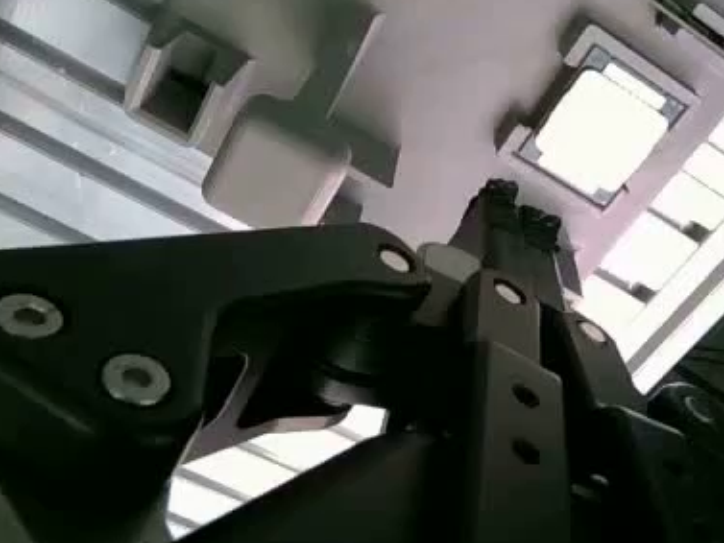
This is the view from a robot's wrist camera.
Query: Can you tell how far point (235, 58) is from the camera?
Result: That's 314 millimetres.
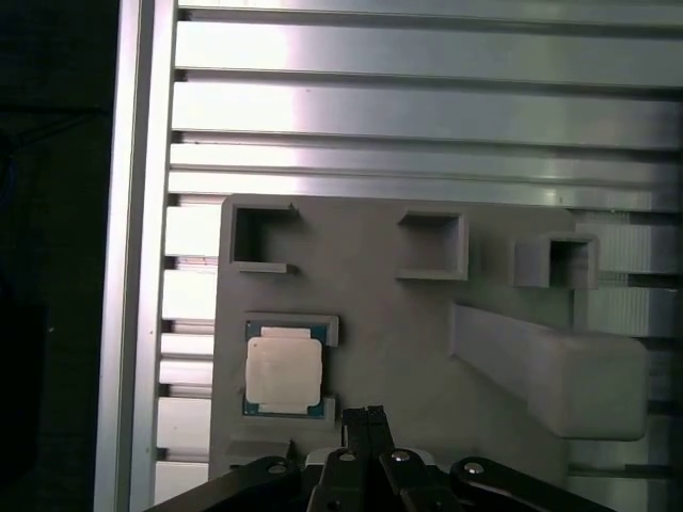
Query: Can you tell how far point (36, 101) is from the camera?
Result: That's 1119 millimetres.
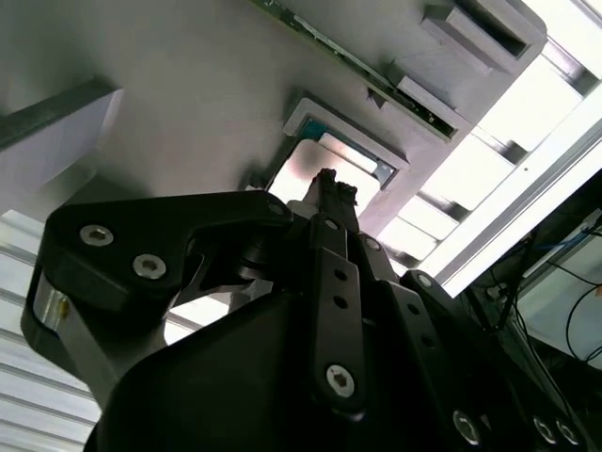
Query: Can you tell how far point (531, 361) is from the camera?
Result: That's 994 millimetres.
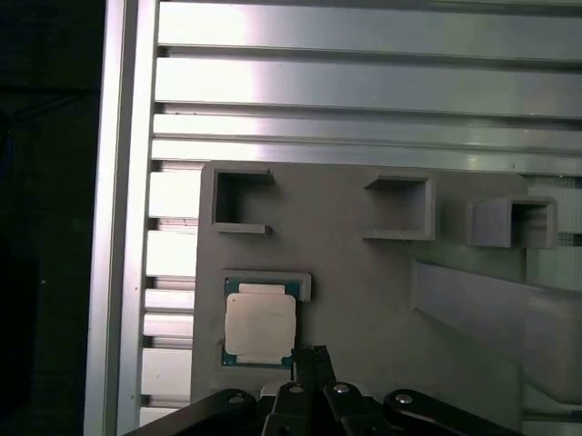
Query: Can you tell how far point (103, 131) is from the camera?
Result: That's 246 millimetres.
